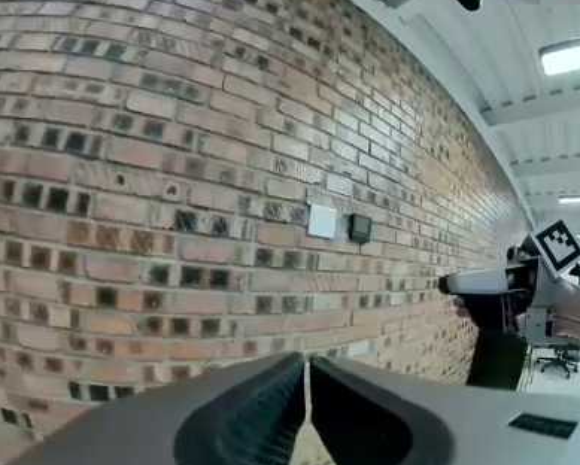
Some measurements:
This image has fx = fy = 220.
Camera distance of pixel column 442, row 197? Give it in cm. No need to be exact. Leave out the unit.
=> 109
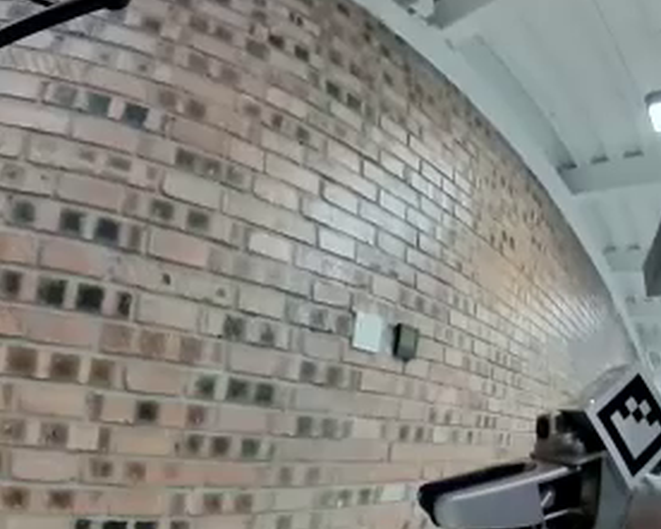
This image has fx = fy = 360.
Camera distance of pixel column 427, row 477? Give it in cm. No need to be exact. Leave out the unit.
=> 112
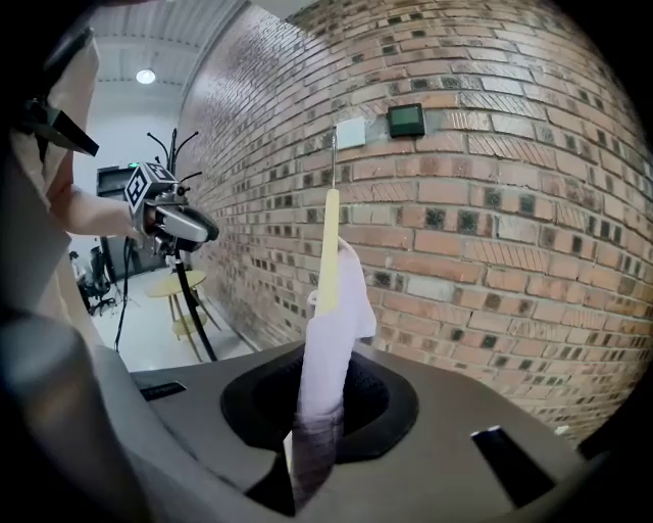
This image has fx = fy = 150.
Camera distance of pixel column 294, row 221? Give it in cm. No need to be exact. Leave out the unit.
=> 60
